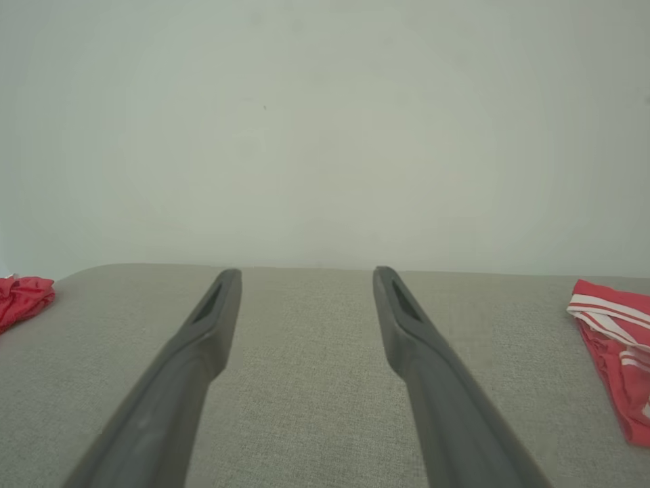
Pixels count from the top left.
Q: How far does the camera sit from the spot at x=97, y=341 (centimetres)?
A: approx. 37.1 cm
Q: Can you tell how far the spot at x=435, y=118 is from the camera (centimetres)?
A: approx. 52.4 cm
Q: Measure how much further back the spot at x=179, y=21 is relative to the spot at x=508, y=285. In centimetres, please.
A: approx. 16.6 cm
Q: Work out how far the spot at x=83, y=321 is from the camera's viewpoint. In centimetres, please.
A: approx. 41.9 cm
Q: The spot at x=435, y=118 to the spot at x=179, y=21, how far (centimetres)?
A: approx. 46.0 cm
Q: how far is it the spot at x=84, y=38 to the spot at x=97, y=341
In centimetres, please.
A: approx. 60.0 cm
